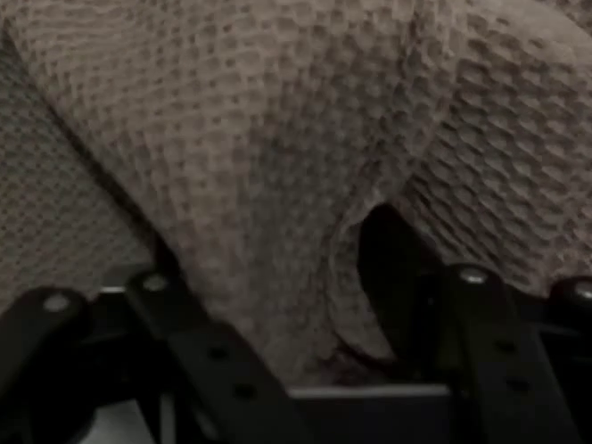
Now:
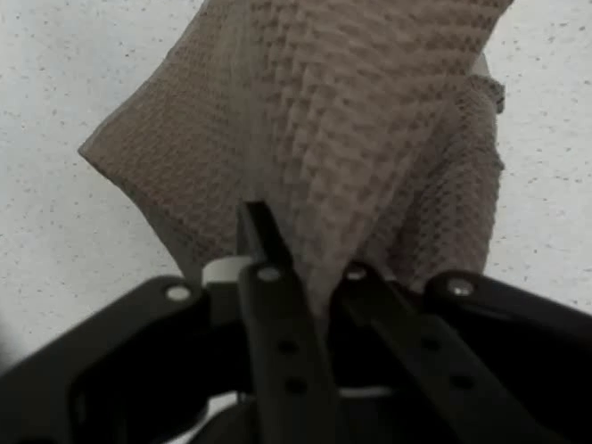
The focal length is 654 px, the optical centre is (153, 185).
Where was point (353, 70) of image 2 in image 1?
moved
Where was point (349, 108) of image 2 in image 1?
moved
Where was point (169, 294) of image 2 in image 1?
on the gripper
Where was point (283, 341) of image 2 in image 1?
on the gripper
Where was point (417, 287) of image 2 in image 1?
on the gripper
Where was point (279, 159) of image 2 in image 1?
moved
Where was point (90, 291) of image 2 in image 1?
out of view
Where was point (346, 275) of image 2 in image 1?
on the gripper
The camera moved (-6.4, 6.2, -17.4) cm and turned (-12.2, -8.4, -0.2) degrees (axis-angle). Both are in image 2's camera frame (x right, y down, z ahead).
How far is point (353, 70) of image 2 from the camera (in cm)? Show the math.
In image 1: it moved, so can't triangulate
Estimated depth ≈ 13.6 cm
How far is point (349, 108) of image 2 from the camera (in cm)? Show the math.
In image 1: it moved, so can't triangulate
Estimated depth ≈ 13.5 cm
